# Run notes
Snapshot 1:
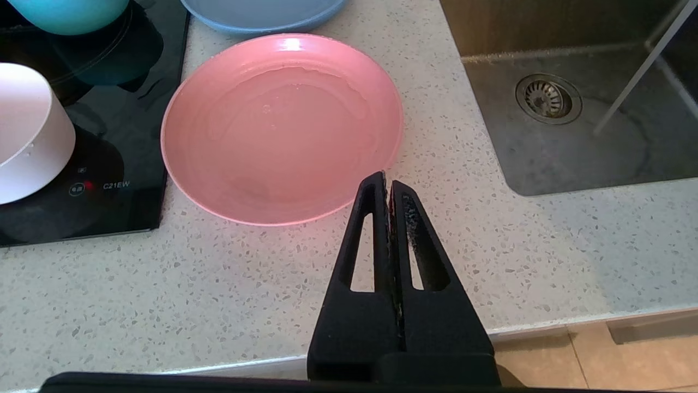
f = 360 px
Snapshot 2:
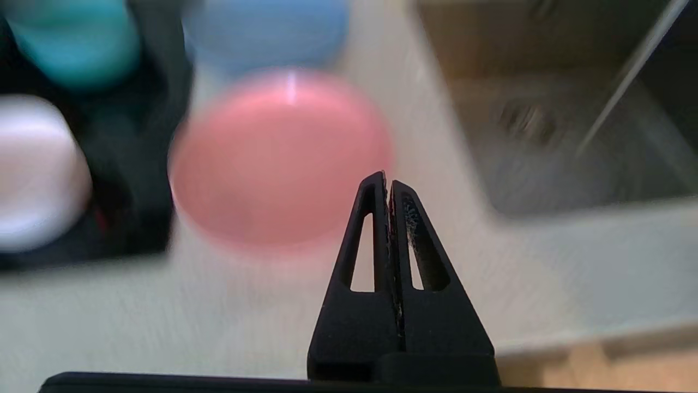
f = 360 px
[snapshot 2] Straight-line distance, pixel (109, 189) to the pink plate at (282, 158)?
173 millimetres.
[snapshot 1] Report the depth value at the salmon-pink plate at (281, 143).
326 millimetres.
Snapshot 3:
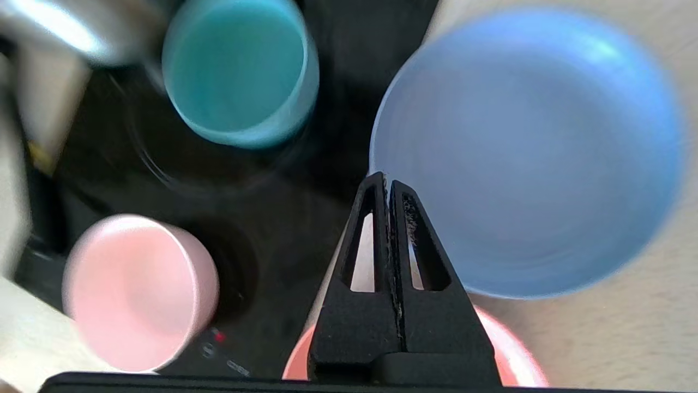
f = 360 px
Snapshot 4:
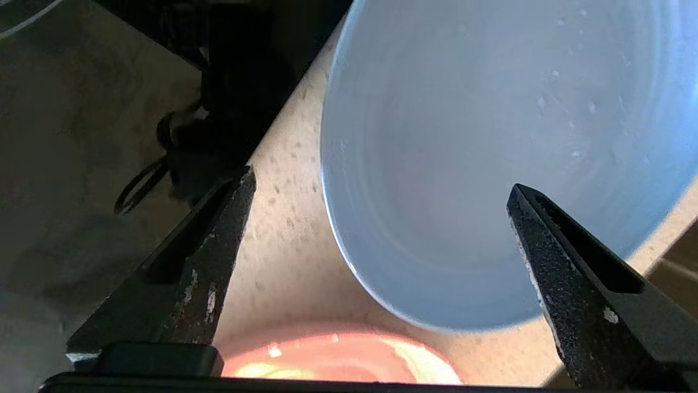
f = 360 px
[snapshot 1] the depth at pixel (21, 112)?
319 millimetres.
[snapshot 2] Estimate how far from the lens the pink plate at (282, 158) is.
369 millimetres.
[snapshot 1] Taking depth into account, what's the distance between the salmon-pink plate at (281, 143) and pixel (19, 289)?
232 millimetres.
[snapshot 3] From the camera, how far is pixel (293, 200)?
293 millimetres.
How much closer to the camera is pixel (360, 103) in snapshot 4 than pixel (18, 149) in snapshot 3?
213 millimetres.
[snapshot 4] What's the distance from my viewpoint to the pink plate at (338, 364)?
193 millimetres.
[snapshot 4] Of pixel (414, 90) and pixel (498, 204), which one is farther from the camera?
Pixel (498, 204).
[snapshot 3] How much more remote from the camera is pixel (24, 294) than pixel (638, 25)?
101 millimetres.
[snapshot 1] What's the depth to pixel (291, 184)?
301 millimetres.
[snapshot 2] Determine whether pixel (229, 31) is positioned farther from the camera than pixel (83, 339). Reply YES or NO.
YES.
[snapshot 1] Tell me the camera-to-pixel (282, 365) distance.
248 millimetres.
